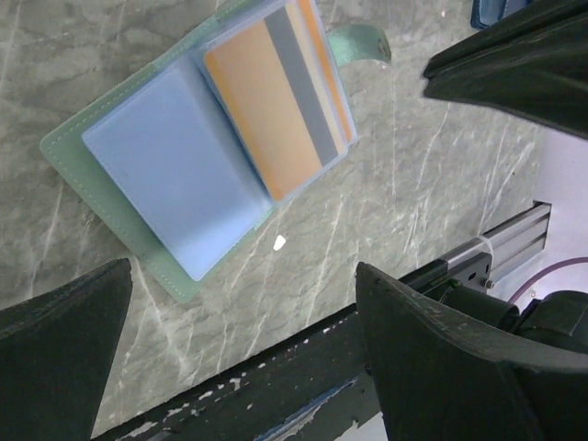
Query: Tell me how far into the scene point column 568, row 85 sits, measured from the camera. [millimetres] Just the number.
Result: 153
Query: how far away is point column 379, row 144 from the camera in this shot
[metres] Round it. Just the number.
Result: 0.29
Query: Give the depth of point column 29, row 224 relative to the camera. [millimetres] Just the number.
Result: 152
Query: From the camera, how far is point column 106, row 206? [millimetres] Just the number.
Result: 164
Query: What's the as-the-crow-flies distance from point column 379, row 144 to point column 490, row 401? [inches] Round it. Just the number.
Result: 10
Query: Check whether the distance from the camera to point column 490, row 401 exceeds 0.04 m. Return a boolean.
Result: true
